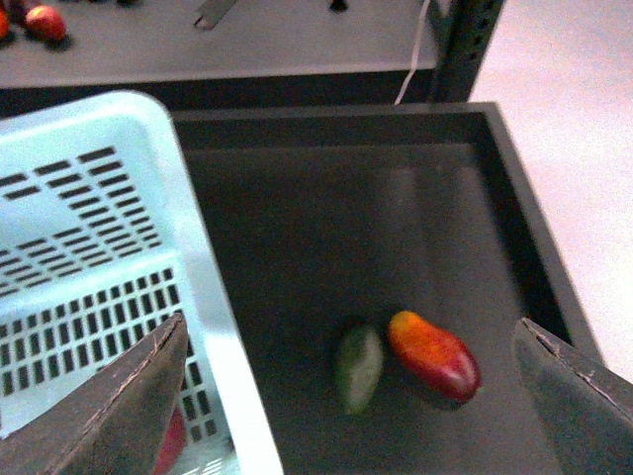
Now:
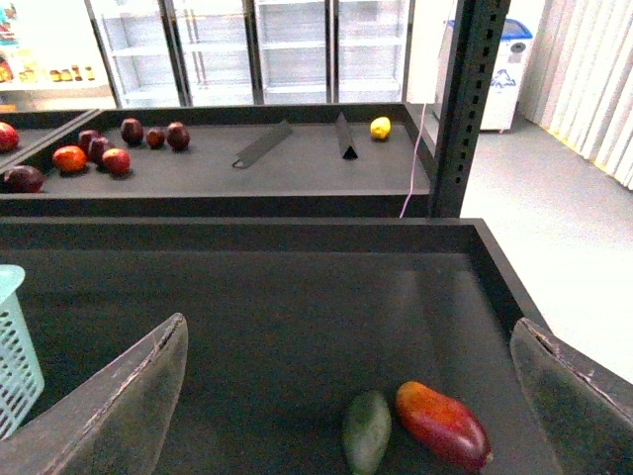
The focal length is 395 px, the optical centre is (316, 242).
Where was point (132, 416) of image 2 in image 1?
on the gripper
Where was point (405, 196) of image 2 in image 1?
[405, 72]
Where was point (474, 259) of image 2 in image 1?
[482, 154]
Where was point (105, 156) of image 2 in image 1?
[31, 18]
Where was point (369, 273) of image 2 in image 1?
[362, 173]
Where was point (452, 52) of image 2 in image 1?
out of view
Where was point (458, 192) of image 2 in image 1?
[471, 68]
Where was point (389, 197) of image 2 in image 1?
[386, 73]
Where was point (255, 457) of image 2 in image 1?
hidden
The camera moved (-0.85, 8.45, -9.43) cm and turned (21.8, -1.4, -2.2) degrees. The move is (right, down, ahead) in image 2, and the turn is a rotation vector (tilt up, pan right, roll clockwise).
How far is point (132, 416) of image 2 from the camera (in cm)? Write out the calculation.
Match in image 1: it moves with the camera, so can't triangulate
Estimated depth ≈ 7.3 cm
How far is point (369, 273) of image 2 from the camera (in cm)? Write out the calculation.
Match in image 1: (362, 173)
Lens distortion: small
With the camera's turn undone = (362, 173) rotated by (-21.8, 1.4, 2.2) degrees = (372, 327)
Parallax in y = 327 - 273 = 54 px
Pixels from centre = 327 - 242 = 85 px
Depth = (focal length × move down - pixels from centre × move ahead) / parallax = (395 × 8.45 - 85 × (-9.43)) / 54 = (3337.75 - (-801.55)) / 54 = 4139.3 / 54 = 76.7 cm
